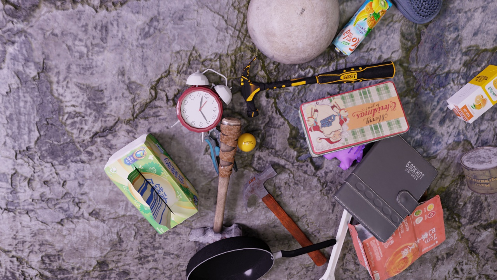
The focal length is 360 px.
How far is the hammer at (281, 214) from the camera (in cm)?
85.3
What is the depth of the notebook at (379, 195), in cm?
78.9
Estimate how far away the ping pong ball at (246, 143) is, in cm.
76.3
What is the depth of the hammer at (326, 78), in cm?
73.5
